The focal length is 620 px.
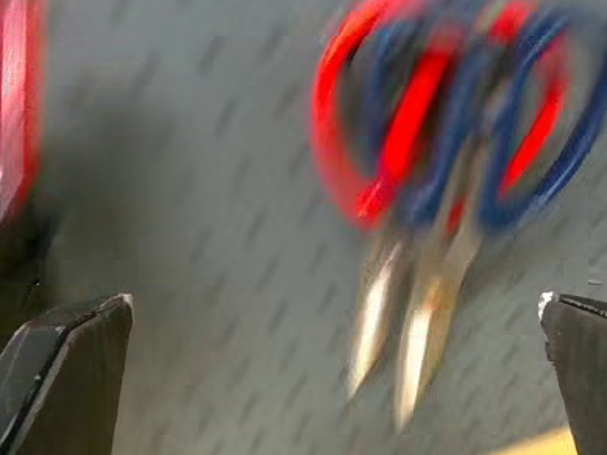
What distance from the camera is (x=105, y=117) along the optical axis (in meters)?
0.217

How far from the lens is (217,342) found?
27.7 cm

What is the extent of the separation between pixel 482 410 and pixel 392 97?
0.672 ft

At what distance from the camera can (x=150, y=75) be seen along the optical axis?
0.705 feet

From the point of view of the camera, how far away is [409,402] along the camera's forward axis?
1.061 feet

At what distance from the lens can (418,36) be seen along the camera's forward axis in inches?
8.04

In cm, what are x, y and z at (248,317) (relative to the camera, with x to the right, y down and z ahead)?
(-2.4, 4.1, 27.4)

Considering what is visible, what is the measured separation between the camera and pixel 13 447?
0.203 ft

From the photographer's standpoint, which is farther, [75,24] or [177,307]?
[177,307]

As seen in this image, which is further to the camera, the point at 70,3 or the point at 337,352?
the point at 337,352

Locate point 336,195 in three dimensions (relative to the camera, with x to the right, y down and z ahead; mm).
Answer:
(13, -13, 255)

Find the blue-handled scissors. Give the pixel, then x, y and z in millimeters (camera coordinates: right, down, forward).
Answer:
[521,120], at (80, -39, 231)

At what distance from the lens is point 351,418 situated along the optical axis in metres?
0.320

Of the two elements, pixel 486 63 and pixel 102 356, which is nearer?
pixel 102 356

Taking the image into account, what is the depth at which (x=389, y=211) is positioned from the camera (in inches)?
9.31

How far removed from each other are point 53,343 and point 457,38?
170 millimetres
